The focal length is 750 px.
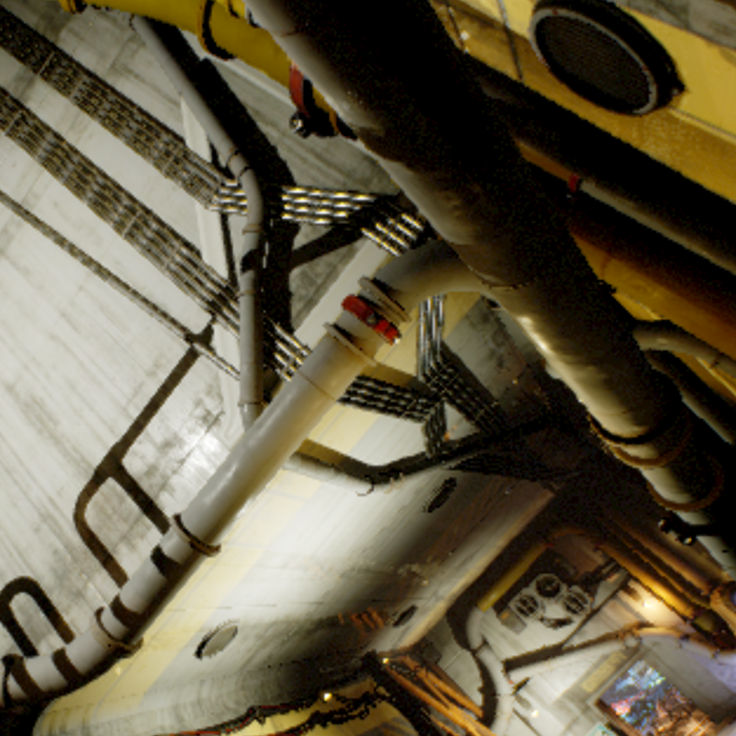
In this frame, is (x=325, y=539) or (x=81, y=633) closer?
(x=81, y=633)

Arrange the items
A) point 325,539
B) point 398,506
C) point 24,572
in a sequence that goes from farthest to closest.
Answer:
point 398,506, point 325,539, point 24,572

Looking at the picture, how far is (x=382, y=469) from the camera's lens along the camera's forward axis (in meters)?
11.6

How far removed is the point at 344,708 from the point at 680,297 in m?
12.8

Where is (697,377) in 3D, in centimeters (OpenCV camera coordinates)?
(302, 15, 800)

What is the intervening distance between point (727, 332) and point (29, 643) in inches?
311

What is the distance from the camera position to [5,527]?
351 inches

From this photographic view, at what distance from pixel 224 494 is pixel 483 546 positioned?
607 inches

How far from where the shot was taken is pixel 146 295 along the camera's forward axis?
9059mm

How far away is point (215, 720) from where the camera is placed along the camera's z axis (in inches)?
463

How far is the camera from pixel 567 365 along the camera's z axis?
5.19 metres

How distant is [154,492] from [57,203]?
4404 mm

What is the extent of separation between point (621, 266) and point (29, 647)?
757 centimetres

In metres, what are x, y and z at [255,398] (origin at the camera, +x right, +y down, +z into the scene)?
(-1.21, 0.33, 7.81)

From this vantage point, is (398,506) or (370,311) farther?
(398,506)

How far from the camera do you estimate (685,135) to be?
4591 mm

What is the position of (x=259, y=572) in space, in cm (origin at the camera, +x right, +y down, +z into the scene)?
(-159, 298, 1059)

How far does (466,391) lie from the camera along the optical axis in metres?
11.9

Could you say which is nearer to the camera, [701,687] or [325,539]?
[325,539]

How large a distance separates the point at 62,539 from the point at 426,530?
8932 millimetres

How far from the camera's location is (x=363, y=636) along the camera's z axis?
59.8ft

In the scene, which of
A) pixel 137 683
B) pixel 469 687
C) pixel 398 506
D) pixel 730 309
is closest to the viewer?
pixel 730 309

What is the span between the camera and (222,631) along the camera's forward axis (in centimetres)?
1079
